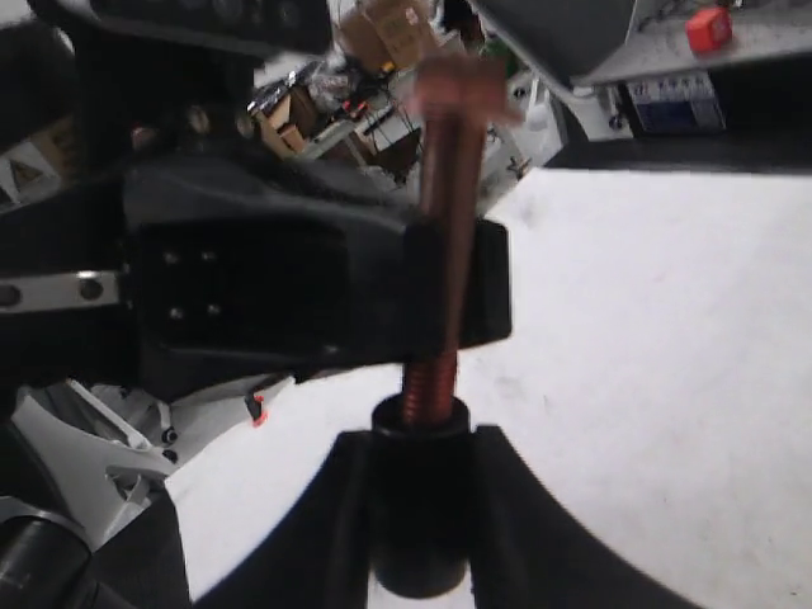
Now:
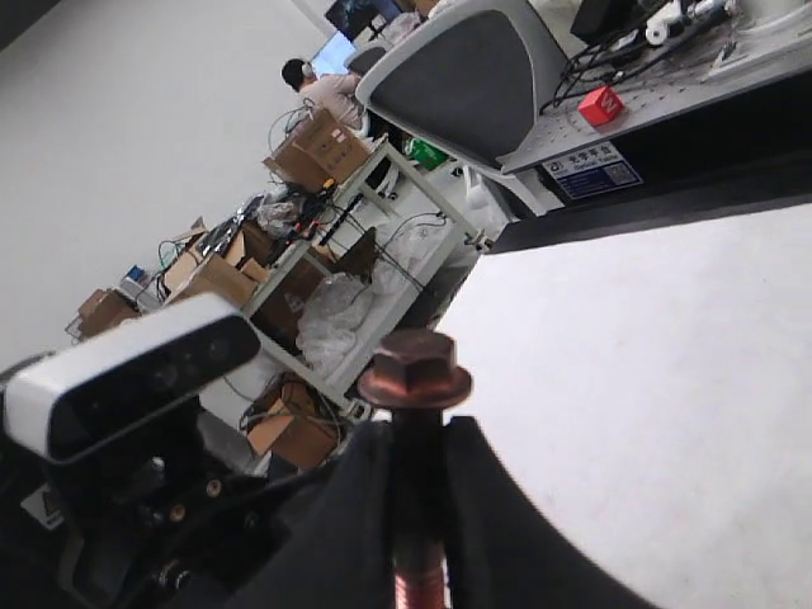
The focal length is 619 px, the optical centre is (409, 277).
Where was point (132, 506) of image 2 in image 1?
moved
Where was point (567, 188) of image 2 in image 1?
[644, 118]
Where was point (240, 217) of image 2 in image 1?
[291, 80]
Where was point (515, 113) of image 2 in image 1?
[606, 32]
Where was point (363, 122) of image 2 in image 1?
[437, 11]
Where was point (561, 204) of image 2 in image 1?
[630, 135]
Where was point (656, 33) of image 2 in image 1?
out of view
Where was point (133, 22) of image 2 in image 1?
out of view
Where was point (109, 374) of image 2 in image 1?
moved
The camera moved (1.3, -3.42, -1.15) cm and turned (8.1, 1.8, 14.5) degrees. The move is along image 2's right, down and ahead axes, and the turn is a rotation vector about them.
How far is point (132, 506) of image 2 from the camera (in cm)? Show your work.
Match in image 1: it moved, so can't triangulate
Estimated depth ≈ 21.5 cm
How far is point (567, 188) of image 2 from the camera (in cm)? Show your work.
Match in image 1: (644, 118)
Lens distortion: small
With the camera's turn undone = (644, 118) rotated by (-8.1, -1.8, -14.5) degrees = (581, 160)
Disparity in y = 160 - 188 = -28 px
Pixels from centre = 160 - 277 = -117 px
Depth = (focal length * move down - pixels from centre * move ahead) / disparity = (619 * (-3.42) - (-117) * (-1.15)) / (-28) = (-2116.98 - 134.55) / (-28) = -2251.53 / (-28) = 80.4 cm
